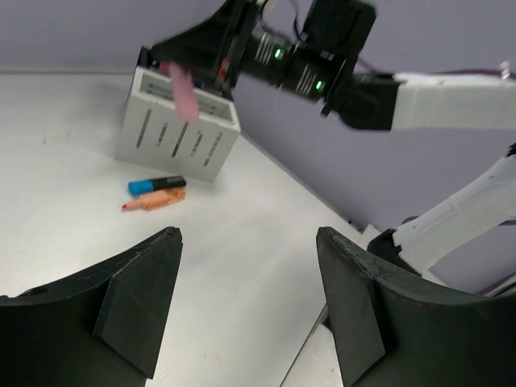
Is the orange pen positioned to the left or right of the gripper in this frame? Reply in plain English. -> From the hand's current position, the orange pen is to the left.
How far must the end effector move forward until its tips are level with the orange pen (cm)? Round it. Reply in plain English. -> Along the tool axis, the orange pen sits beyond the tool tip by 24 cm.
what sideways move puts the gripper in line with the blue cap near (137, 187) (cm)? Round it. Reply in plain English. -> Laterally, the blue cap near (137, 187) lies away from the gripper tips by 19 cm left.
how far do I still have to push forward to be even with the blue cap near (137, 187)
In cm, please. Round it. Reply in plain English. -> Only counting the approach direction, the blue cap near (137, 187) is forward of the fingertip plane by 25 cm.
